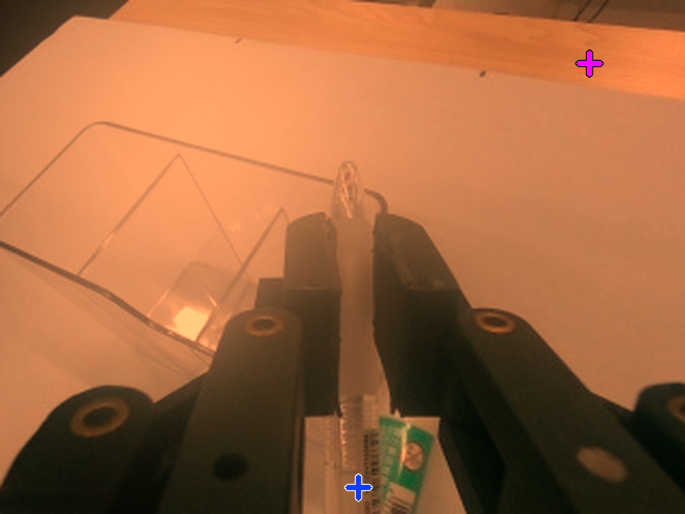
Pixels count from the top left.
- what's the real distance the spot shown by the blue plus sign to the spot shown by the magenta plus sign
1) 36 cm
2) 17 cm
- 1) 36 cm
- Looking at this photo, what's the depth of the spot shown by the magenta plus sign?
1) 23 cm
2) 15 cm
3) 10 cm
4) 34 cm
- 4) 34 cm
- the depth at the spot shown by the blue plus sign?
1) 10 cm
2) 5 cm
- 1) 10 cm
